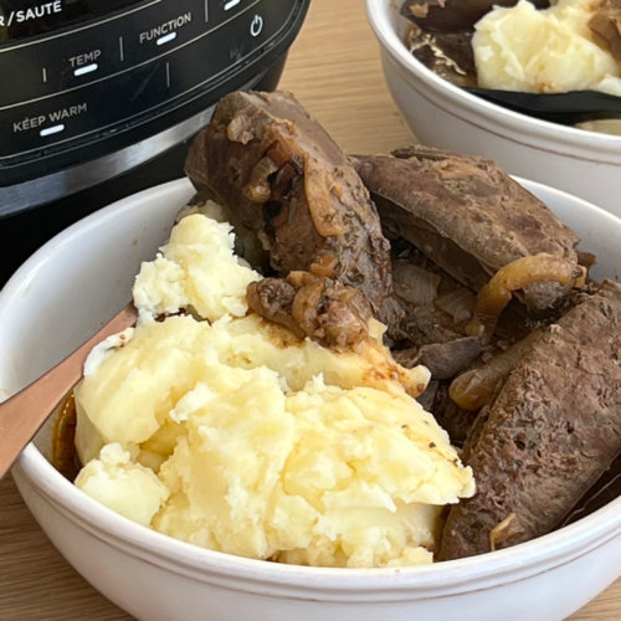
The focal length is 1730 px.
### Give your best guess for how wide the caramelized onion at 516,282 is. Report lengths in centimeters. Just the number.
0.8

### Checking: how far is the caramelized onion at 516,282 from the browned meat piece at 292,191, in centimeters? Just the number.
7.1

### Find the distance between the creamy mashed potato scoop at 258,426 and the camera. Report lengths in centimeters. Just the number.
45.5

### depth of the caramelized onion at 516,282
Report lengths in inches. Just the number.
20.0

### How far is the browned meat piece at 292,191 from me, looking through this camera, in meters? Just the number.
0.509

